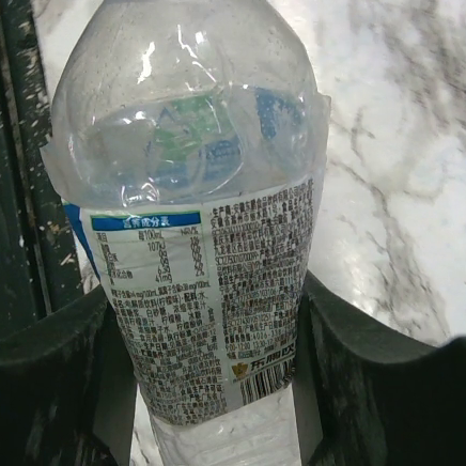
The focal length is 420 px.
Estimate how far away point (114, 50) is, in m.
0.084
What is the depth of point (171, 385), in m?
0.100
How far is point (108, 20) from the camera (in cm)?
8.8
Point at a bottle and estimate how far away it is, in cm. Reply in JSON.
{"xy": [183, 155], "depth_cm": 8.0}
